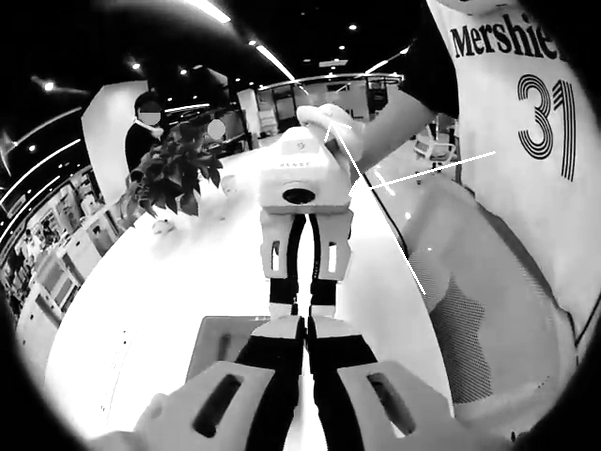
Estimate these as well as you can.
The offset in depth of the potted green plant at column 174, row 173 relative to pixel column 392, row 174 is -218 cm.
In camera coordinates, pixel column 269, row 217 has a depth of 18 cm.
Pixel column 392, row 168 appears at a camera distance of 279 cm.
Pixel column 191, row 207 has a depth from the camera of 51 cm.
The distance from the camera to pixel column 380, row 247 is 39 cm.
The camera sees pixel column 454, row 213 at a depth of 27 cm.
